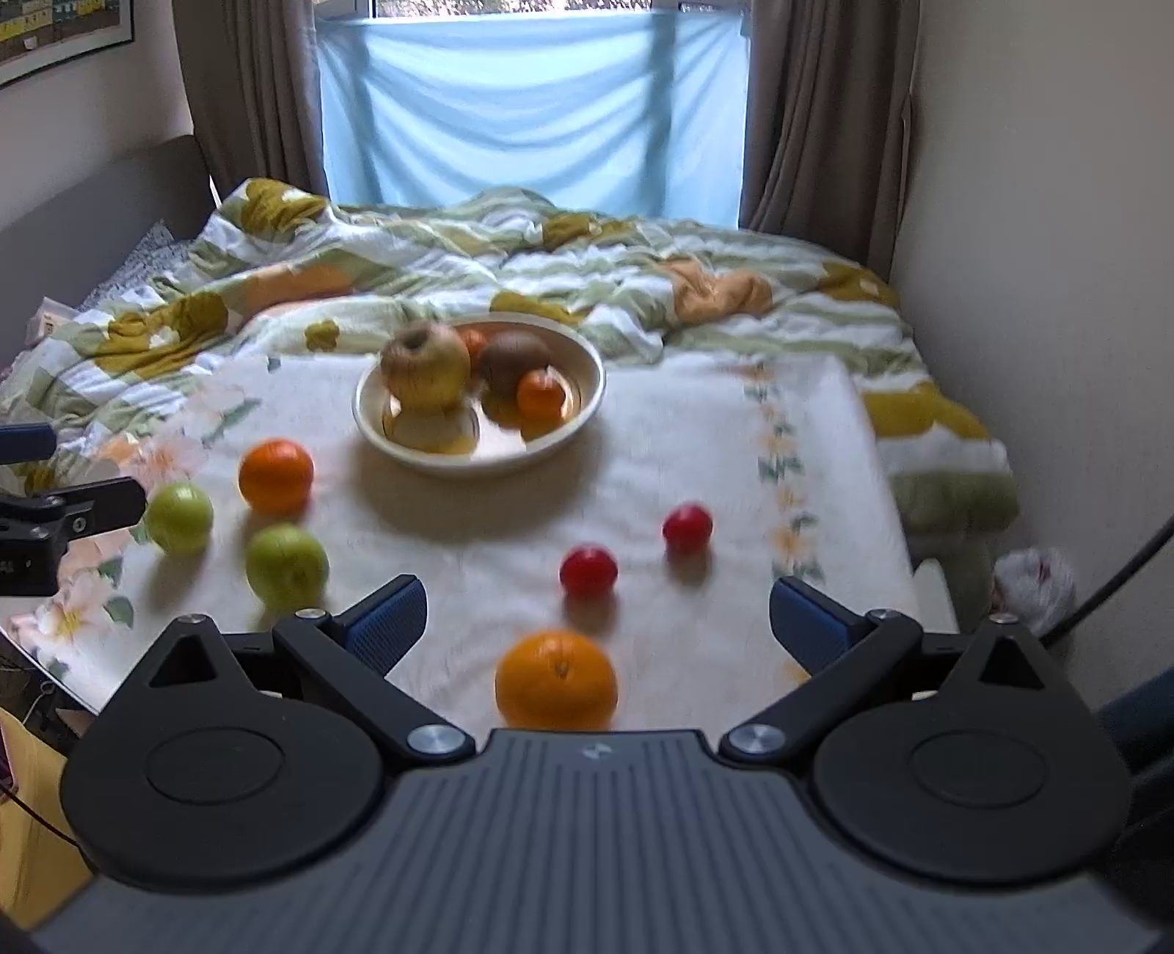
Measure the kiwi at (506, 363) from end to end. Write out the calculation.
Real size ~ 5.5 cm
Edge pixels: (486, 382), (536, 336)
Size in the image = sqrt((536 - 486)**2 + (382 - 336)**2) = 68 px
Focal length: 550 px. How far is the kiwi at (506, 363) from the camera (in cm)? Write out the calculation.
Distance from the camera = focal length * real size / size in the image = 550 * 5.5 / 68 = 44.5 cm
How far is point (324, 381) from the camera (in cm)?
46.5
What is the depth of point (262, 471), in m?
0.32
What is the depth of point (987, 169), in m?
0.75
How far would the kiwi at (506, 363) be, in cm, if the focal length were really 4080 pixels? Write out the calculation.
Distance from the camera = focal length * real size / size in the image = 4080 * 5.5 / 68 = 330.0 cm
